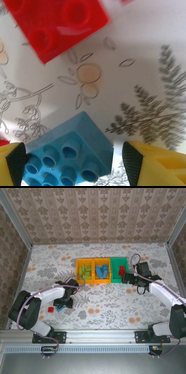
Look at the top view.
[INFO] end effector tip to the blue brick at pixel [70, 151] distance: 11 mm.
